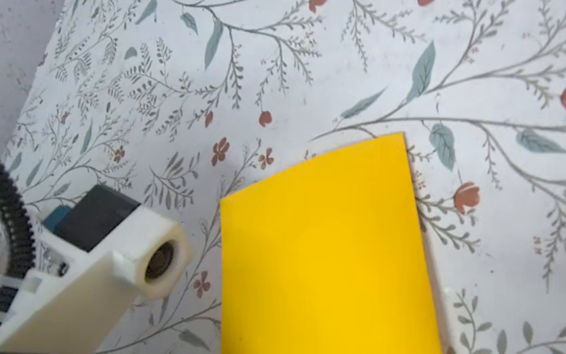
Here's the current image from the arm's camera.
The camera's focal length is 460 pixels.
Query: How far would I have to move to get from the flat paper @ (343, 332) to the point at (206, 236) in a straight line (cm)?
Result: 12.3
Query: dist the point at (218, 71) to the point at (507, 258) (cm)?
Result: 24.4
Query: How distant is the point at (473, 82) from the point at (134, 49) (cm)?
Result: 33.6
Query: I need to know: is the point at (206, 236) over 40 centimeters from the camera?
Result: Nope.
